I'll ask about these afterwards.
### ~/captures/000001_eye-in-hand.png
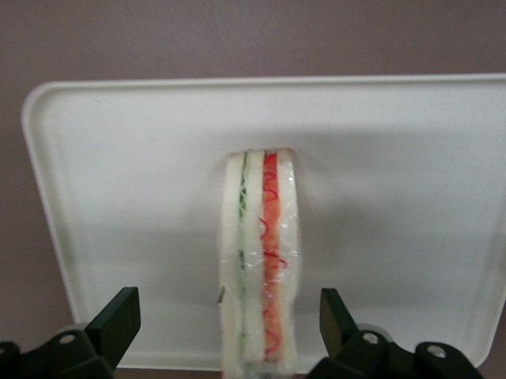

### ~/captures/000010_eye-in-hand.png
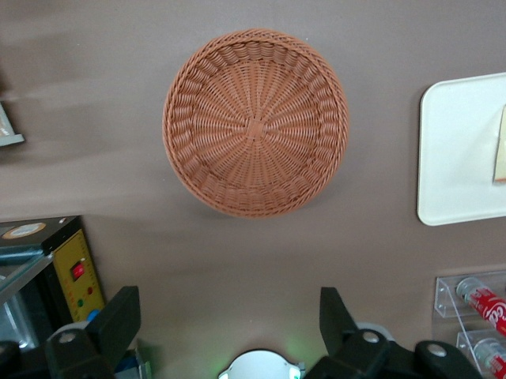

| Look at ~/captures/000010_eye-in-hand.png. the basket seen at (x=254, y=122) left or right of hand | Right |
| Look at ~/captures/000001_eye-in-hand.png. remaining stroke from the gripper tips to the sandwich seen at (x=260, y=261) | 1.6 cm |
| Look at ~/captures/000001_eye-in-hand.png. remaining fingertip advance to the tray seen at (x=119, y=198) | 9.7 cm |
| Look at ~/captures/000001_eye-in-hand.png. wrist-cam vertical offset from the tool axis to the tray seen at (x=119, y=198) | 3.3 cm up |
